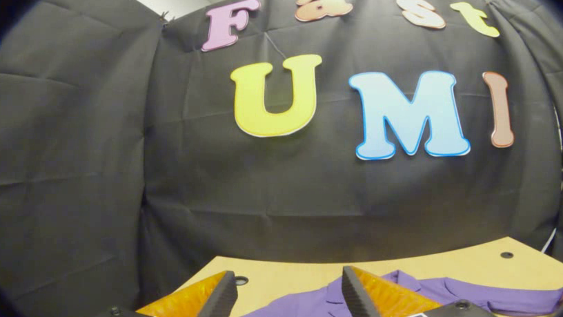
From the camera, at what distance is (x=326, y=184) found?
0.729 m

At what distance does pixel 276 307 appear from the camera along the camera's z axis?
42.8cm

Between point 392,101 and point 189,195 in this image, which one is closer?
point 392,101

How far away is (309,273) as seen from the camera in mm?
607

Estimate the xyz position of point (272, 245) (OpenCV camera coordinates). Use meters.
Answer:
(-0.034, 0.369, 0.768)

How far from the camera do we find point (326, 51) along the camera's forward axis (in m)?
0.769

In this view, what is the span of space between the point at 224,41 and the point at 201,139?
58.0 cm

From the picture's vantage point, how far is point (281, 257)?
2.486ft

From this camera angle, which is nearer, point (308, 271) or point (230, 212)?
point (308, 271)

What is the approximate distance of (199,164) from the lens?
0.870 metres

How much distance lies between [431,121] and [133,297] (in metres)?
1.537

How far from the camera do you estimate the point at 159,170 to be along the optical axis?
0.935 meters

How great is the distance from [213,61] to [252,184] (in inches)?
26.31

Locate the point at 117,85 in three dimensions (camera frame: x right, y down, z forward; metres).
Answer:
(-0.830, -0.433, 0.835)

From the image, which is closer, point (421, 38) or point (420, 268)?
point (420, 268)

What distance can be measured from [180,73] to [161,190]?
0.664 metres

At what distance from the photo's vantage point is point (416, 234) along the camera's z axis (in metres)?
0.628

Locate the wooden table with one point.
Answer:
(468,262)
